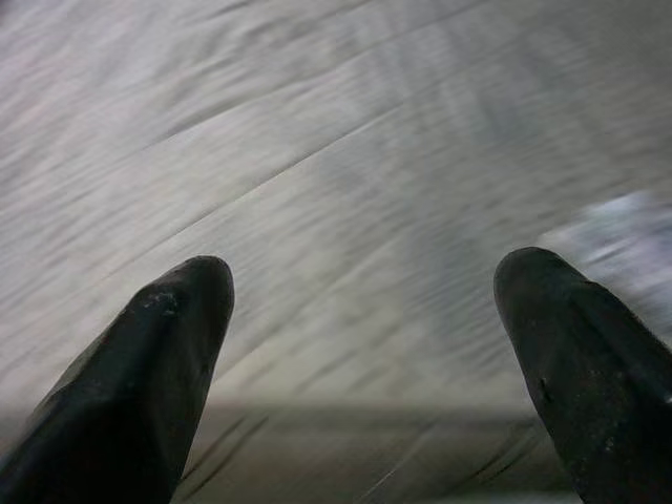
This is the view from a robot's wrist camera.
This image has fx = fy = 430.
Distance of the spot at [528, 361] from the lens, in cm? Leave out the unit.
8.4
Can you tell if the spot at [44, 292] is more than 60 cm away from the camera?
Nope
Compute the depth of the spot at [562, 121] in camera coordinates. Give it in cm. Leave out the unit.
35.5
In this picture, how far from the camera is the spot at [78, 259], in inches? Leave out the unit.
9.8
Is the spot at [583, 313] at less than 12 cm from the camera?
Yep
